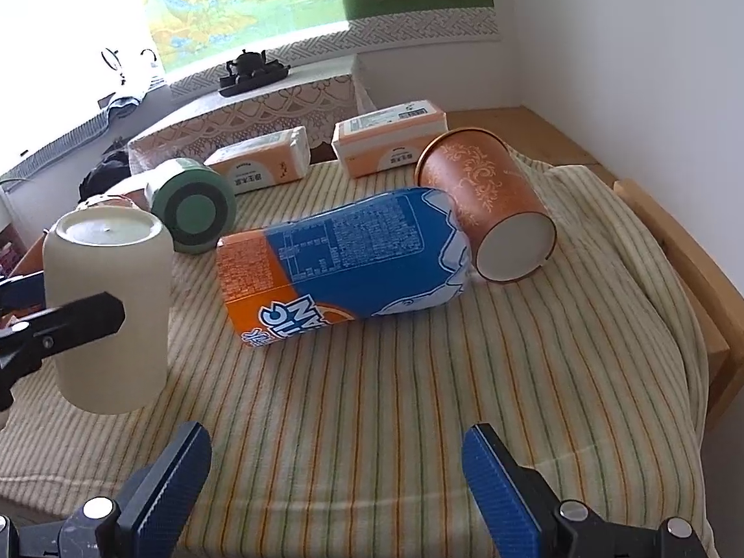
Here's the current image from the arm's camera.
If a visual-servo error is the green canister's pixel position minus the patterned orange paper cup's, does the x part of that error point left or right?
left
If x were measured rightward from the left edge, which of the green canister and the image centre would have the higher x, the centre or the object?
the centre
Towing the green canister and the patterned orange paper cup away from the lens together, is the patterned orange paper cup the trailing one?
yes
A rope from the camera is just long enough to reach the patterned orange paper cup. Would it reach the green canister too?
no
Which direction, left or right, would a camera pan that heads away from the patterned orange paper cup?
left
